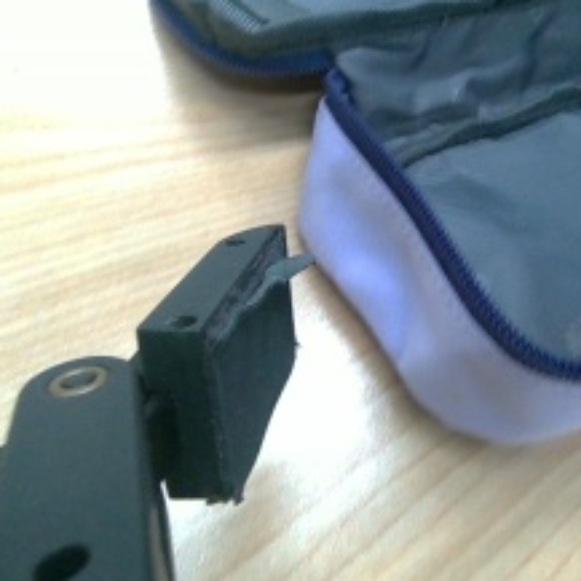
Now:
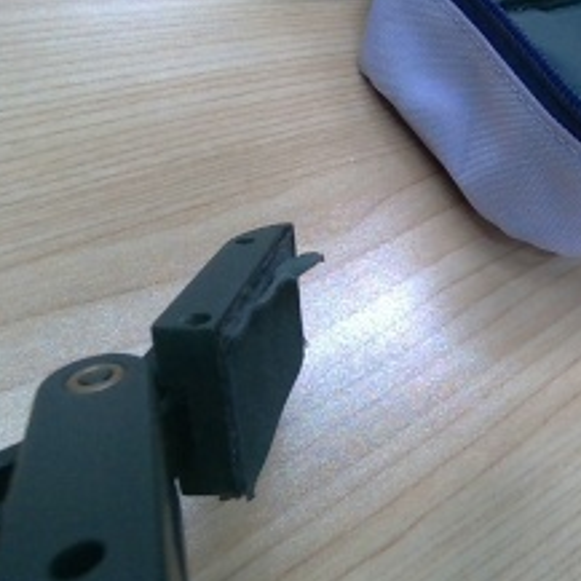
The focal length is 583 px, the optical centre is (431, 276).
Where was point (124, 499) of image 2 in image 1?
on the gripper
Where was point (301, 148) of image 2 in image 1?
hidden
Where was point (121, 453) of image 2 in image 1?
on the gripper
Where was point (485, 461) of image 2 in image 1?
out of view
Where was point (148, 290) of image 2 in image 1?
hidden
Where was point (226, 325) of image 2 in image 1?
on the gripper
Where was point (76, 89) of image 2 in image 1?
out of view
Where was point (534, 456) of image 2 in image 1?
out of view
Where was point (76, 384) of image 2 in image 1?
on the gripper
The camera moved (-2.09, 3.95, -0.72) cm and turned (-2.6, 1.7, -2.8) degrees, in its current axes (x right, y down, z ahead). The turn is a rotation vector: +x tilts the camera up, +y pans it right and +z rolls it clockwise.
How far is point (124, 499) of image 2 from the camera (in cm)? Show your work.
Same point in image 1: it moves with the camera, so can't triangulate
Depth by eye ≈ 5.4 cm
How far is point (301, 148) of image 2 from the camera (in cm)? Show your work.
Same point in image 1: hidden, so can't triangulate
Depth by eye ≈ 15.5 cm
